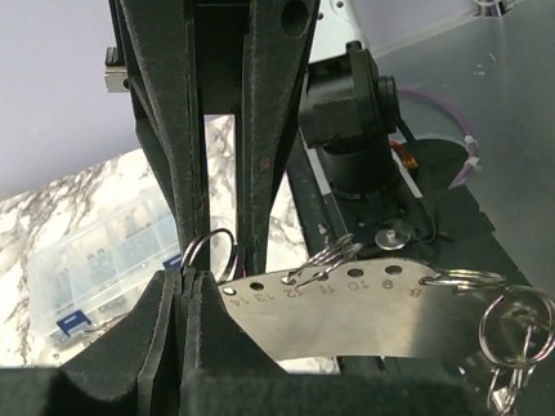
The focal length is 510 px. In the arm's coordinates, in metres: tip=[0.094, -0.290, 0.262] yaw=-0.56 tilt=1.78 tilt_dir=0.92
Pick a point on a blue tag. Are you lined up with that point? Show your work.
Blue tag: at (71, 323)
Spot straight below the gripper: below the image
Error right in the image ≈ -0.227 m
Error up in the image ≈ 0.227 m
Image right, in the arm's axes = (cos(yaw), sin(yaw)) = (cos(-0.56), sin(-0.56)) = (0.847, -0.531)
Image up, in the arm's axes = (-sin(yaw), cos(yaw)) = (0.531, 0.847)
Move = error right · image right + error up · image up = -0.227 · (0.847, -0.531) + 0.227 · (0.531, 0.847) = (-0.072, 0.313) m
New position = tip + move = (0.094, -0.290) + (-0.072, 0.313) = (0.022, 0.023) m
Distance to move = √((-0.072)² + 0.313²) = 0.321 m
Lined up (within 0.02 m)? 0.321 ≥ 0.02, so no
